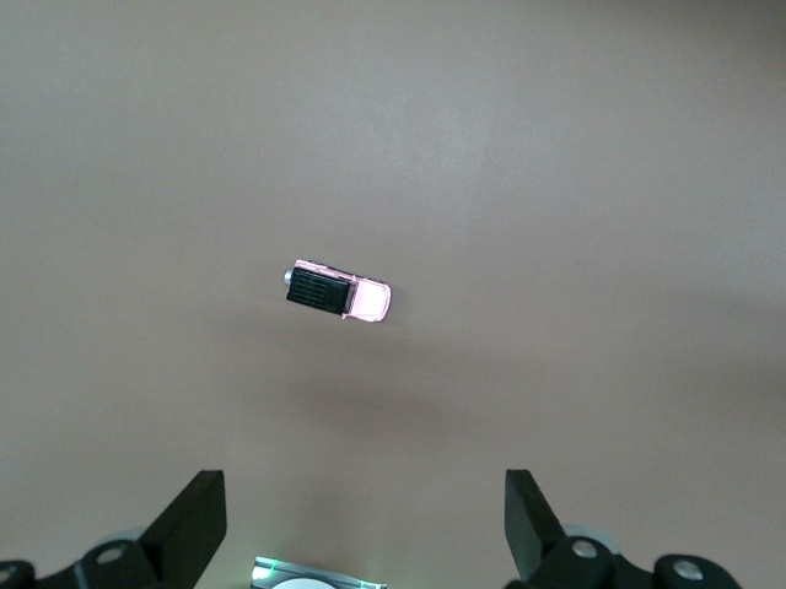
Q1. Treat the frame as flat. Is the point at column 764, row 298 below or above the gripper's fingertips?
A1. The point at column 764, row 298 appears above the gripper's fingertips in the frame.

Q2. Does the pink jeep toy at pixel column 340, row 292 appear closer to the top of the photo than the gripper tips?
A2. Yes.

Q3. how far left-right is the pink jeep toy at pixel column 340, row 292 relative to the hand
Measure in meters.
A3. Should be 0.058 m to the left.

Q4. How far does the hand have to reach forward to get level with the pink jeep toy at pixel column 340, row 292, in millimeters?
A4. Looks like 413 mm.

